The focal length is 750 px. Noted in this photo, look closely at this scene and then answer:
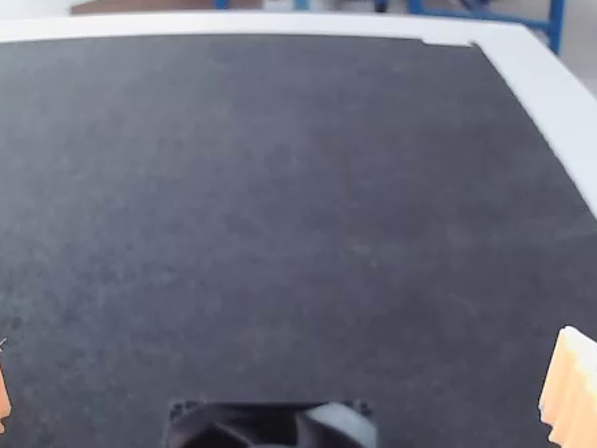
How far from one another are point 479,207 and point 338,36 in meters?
0.474

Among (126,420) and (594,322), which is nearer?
(126,420)

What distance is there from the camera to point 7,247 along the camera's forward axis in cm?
48.7

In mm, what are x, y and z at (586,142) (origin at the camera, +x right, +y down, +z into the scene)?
(289, -82, 682)

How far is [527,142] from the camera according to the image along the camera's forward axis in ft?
2.197

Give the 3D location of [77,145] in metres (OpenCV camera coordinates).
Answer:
(-0.198, -0.071, 0.638)

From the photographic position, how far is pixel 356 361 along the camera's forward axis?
1.307 ft

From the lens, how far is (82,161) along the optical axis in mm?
608

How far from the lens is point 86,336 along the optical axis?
408 mm

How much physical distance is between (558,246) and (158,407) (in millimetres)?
309

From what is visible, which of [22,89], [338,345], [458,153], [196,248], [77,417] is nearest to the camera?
[77,417]

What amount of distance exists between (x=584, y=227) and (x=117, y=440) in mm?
379

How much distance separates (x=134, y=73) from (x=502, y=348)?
564 mm

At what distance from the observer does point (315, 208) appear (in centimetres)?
54.6

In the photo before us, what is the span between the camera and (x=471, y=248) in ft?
1.645

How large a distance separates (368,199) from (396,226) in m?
0.043

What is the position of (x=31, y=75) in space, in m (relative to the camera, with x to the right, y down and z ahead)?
(-0.315, -0.178, 0.816)

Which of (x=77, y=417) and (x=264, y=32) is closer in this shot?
(x=77, y=417)

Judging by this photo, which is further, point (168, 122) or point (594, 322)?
point (168, 122)

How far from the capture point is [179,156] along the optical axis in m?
0.619

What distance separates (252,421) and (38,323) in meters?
0.168

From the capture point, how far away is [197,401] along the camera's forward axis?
34.3 cm

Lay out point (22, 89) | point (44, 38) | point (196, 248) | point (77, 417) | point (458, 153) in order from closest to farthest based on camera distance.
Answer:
point (77, 417), point (196, 248), point (458, 153), point (22, 89), point (44, 38)
